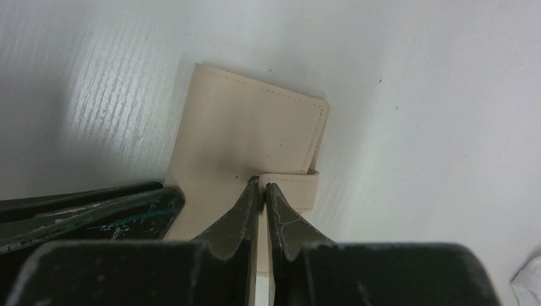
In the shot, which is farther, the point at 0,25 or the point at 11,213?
the point at 0,25

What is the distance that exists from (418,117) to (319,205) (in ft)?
0.287

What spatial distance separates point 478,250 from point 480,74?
0.432 feet

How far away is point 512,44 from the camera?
0.670 ft

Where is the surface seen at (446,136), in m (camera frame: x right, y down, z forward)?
(0.120, -0.011, 0.203)

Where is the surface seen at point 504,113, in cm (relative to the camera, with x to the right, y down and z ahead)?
(16.6, -2.8, 21.2)

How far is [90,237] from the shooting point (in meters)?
0.111

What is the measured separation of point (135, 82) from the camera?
150 mm

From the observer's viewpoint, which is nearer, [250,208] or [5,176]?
[250,208]

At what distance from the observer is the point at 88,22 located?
0.141 meters

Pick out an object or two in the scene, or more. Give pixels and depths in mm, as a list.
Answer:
- card holder (250,133): 155 mm

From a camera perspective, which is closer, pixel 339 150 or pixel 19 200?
pixel 19 200

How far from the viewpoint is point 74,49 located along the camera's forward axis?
14.1cm

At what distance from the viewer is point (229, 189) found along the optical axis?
0.158 m

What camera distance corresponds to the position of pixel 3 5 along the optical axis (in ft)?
0.431

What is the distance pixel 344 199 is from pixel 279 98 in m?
0.080

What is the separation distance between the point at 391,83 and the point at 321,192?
0.266 feet

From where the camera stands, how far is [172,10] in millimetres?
149
